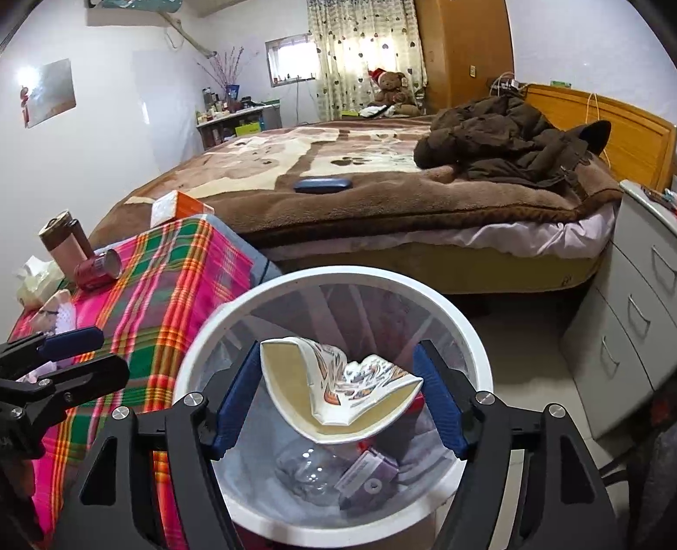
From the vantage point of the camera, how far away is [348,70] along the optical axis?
1951mm

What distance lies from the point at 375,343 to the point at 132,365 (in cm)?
26.7

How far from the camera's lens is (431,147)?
2.163 ft

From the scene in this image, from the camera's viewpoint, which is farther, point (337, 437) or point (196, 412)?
point (337, 437)

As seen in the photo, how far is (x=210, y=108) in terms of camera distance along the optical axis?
6.756ft

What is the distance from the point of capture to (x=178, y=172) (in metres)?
1.003

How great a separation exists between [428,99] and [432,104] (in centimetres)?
15.5

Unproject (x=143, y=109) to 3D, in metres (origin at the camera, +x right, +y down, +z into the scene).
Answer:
(-1.440, -1.246, 1.327)

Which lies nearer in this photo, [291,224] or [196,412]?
[196,412]

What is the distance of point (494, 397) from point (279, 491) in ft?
0.640

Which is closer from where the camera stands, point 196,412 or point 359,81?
point 196,412

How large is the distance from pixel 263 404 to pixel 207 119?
105.16 inches

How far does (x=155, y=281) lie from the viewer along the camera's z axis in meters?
0.298

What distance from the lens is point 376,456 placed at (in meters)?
0.198

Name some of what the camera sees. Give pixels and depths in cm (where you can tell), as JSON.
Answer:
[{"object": "crumpled patterned paper cup", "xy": [341, 390]}, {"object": "red can", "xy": [100, 267]}, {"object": "white trash bin", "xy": [472, 337], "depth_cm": 18.4}, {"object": "bed", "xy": [385, 193], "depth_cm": 52.8}, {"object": "orange box", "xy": [180, 209], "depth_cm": 47.0}, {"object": "pink tumbler", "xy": [64, 246]}]

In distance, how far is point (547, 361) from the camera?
0.627m

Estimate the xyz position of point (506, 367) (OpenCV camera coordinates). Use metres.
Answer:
(0.496, 0.269, 0.647)

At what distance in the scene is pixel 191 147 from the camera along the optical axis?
1.986m
